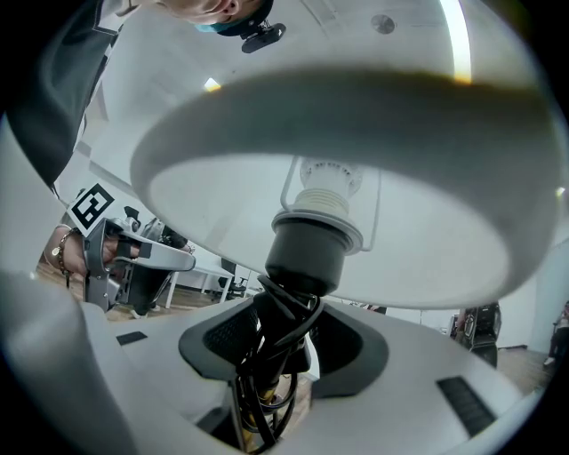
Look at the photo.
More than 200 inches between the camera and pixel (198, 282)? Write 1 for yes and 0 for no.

0

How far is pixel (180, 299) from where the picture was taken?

1.854 meters, roughly.

